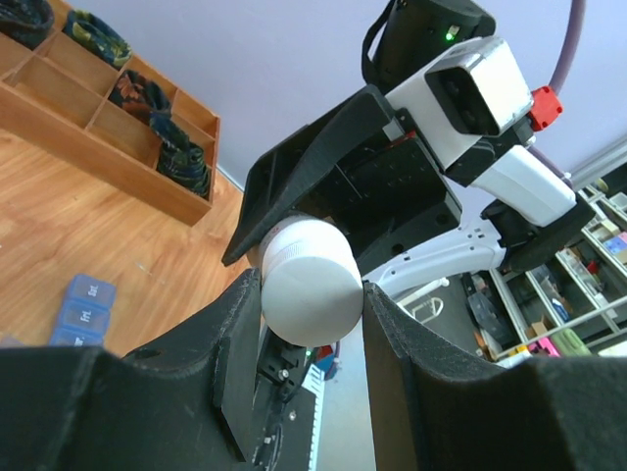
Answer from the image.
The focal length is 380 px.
1. Which of these is closer to the viewer: point 353,168 or point 197,442? Answer in a sentence.
That's point 197,442.
2. How much farther from the camera is point 354,449 than point 515,135? Answer in a sentence.
The gap is 33.3 cm.
3. Which is the closer of the two, point 0,145 or point 547,45? Tell me briefly.
Closer: point 0,145
4. I'd like the distance from the camera to point 262,69. Tell me briefly.
68.7 cm.
5. Distance from point 353,168 to point 354,449? Tell me briefly.
Approximately 44.9 cm.
